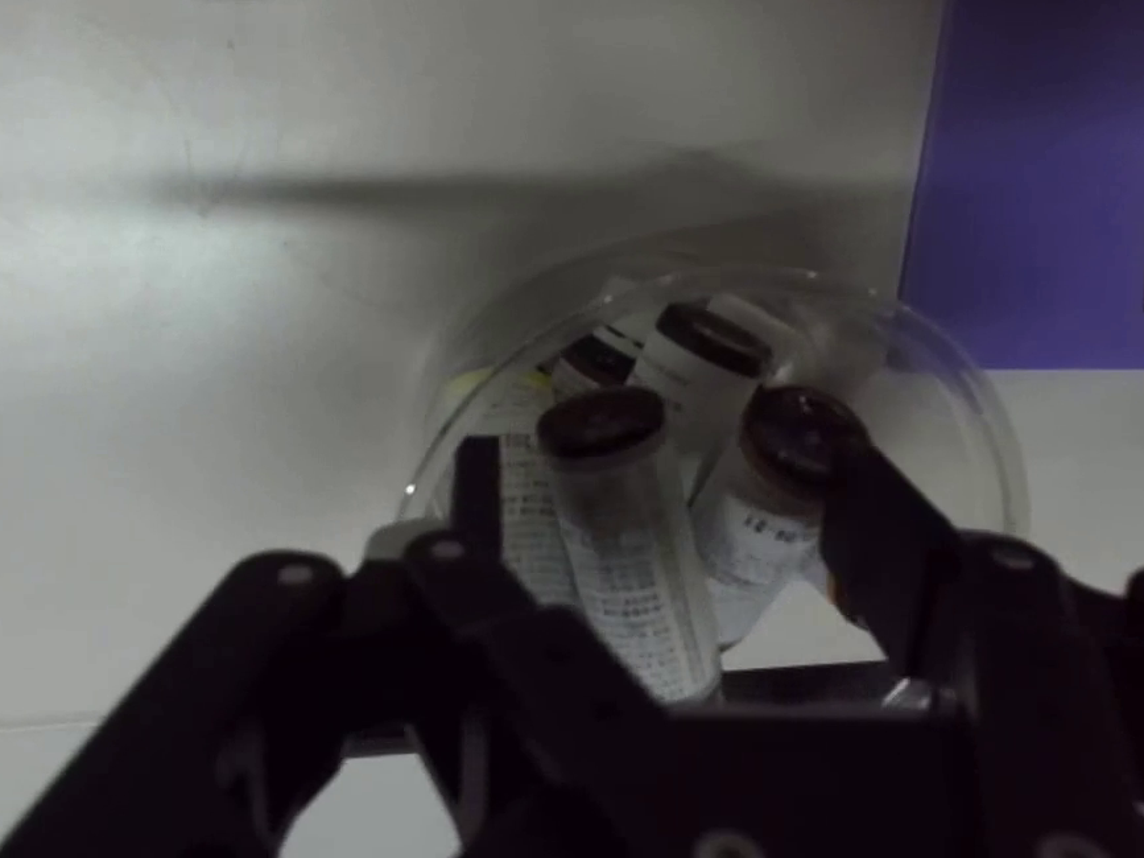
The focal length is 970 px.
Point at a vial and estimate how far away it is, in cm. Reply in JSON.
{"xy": [620, 499], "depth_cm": 18.7}
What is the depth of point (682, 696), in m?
0.191
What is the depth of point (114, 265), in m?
0.216
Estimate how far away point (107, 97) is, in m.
0.204
